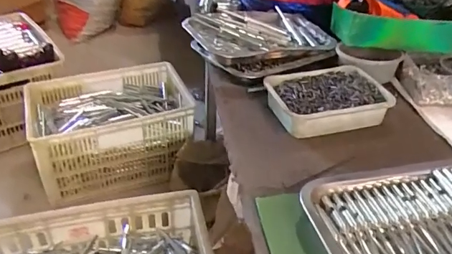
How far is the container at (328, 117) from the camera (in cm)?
68.3
